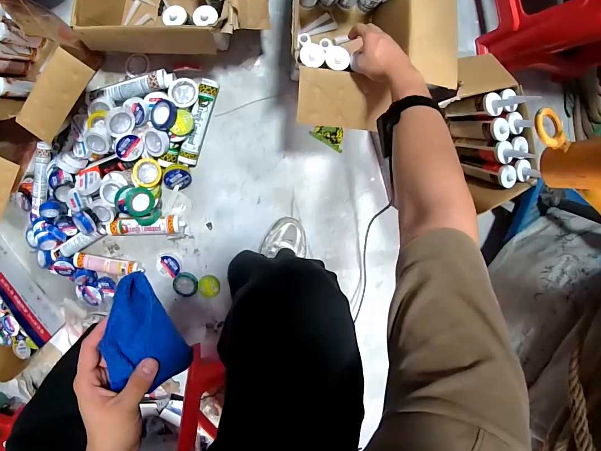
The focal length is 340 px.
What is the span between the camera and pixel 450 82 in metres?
0.564

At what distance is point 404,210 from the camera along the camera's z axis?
378mm

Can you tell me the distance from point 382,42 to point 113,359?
1.806 ft

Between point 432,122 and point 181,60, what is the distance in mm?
594

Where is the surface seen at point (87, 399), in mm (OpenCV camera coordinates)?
(-192, 173, 250)

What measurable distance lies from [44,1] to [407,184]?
1021 mm

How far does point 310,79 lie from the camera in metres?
0.556

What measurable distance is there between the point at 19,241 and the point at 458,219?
1149 millimetres

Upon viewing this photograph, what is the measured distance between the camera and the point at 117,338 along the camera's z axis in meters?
0.274

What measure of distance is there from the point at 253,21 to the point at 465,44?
2.003 feet

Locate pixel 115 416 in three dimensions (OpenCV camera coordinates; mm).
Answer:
(-161, 184, 250)

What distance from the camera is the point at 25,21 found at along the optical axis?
1.314 ft

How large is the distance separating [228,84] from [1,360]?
3.919 feet

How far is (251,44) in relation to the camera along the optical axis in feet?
2.385

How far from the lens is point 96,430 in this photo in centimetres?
24.3

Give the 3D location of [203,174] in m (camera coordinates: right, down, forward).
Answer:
(-0.236, -0.123, 0.810)

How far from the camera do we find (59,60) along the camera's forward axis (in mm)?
486

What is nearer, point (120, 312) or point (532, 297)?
point (120, 312)

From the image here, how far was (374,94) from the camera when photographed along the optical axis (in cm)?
58.0
